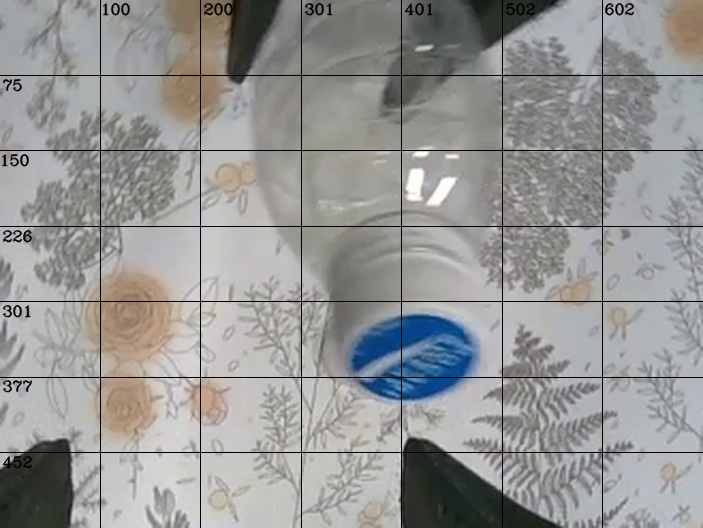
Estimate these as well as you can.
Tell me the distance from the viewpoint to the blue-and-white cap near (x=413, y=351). roughly 16.0 cm
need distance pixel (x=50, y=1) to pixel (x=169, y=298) roughly 14.0 cm
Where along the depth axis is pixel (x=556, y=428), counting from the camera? roughly 43.5 cm
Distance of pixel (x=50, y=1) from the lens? roughly 36.6 cm
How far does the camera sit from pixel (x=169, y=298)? roughly 38.1 cm
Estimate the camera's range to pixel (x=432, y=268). roughly 16.2 cm
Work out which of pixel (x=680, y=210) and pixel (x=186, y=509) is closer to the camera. pixel (x=186, y=509)
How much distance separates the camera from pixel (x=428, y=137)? roughly 18.5 cm
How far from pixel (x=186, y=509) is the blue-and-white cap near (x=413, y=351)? roughly 26.1 cm
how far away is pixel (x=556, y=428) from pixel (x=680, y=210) roughly 12.6 cm
